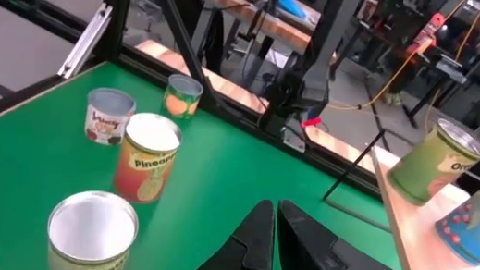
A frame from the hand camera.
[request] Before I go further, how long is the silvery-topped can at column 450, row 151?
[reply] 4.4 inches
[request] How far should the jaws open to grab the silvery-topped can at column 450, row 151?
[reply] 2.4 inches
